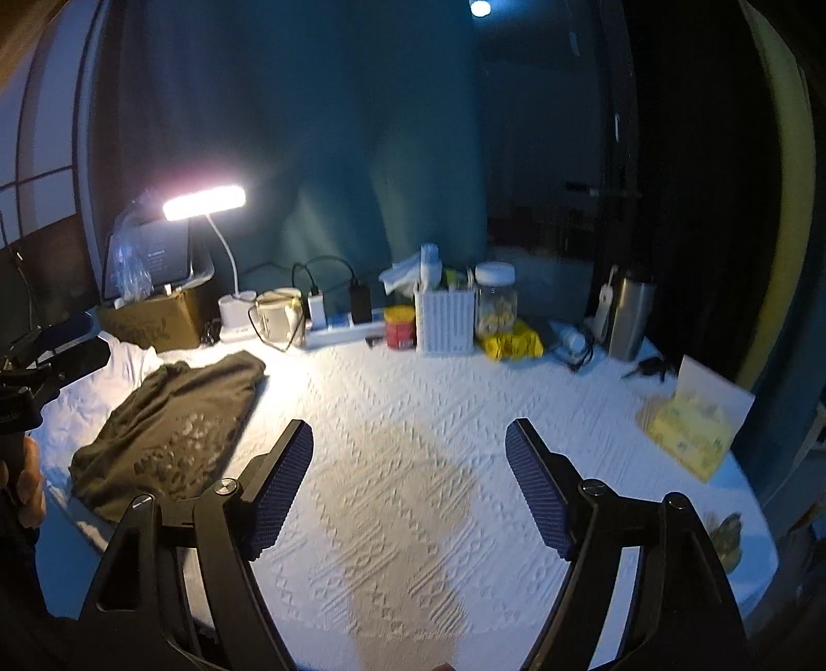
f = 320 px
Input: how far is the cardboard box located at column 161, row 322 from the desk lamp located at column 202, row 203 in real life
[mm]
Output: 270
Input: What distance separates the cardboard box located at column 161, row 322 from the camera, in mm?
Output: 512
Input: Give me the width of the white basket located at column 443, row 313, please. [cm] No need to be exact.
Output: 9
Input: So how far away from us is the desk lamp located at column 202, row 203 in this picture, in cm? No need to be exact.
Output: 42
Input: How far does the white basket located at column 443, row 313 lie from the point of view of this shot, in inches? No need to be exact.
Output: 20
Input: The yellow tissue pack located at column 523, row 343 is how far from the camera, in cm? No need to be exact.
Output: 49
